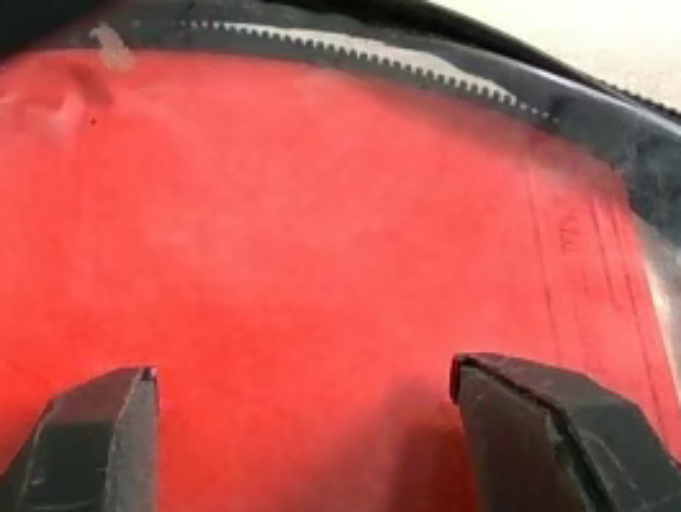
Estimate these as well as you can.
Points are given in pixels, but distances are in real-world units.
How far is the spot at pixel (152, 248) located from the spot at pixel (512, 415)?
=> 2.1 in
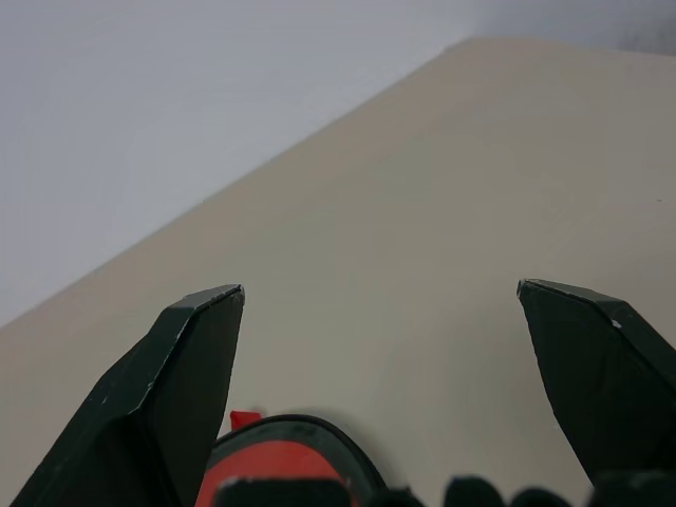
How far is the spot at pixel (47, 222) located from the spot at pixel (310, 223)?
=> 17.8 in
